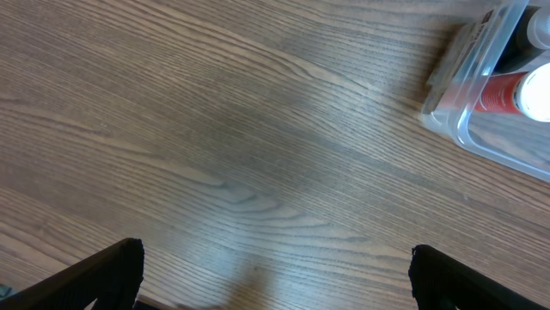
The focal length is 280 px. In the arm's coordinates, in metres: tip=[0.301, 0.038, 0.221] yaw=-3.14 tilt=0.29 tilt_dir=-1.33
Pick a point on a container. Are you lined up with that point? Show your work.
Container: at (504, 137)
Spot straight below the gripper: (289, 151)
Error right in the image ≈ 0.233 m
Error up in the image ≈ 0.023 m
Image right, in the arm's axes = (cos(yaw), sin(yaw)) = (cos(-3.14), sin(-3.14)) = (-1.000, -0.002)
Image up, in the arm's axes = (-sin(yaw), cos(yaw)) = (0.002, -1.000)
Move = error right × image right + error up × image up = 0.233 × (-1.000, -0.002) + 0.023 × (0.002, -1.000) = (-0.233, -0.023) m
Goal = tip + move = (0.301, 0.038) + (-0.233, -0.023) = (0.068, 0.015) m
Distance to move = √((-0.233)² + (-0.023)²) = 0.234 m
Lined up (within 0.02 m)? 0.234 ≥ 0.02, so no
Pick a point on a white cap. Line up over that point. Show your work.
White cap: at (534, 87)
Spot straight below the gripper: (289, 151)
Error right in the image ≈ 0.145 m
Error up in the image ≈ 0.064 m
Image right, in the arm's axes = (cos(yaw), sin(yaw)) = (cos(-3.14), sin(-3.14)) = (-1.000, -0.002)
Image up, in the arm's axes = (-sin(yaw), cos(yaw)) = (0.002, -1.000)
Move = error right × image right + error up × image up = 0.145 × (-1.000, -0.002) + 0.064 × (0.002, -1.000) = (-0.145, -0.064) m
Goal = tip + move = (0.301, 0.038) + (-0.145, -0.064) = (0.156, -0.026) m
Distance to move = √((-0.145)² + (-0.064)²) = 0.158 m
Lined up already (within 0.02 m)? 0.158 ≥ 0.02, so no
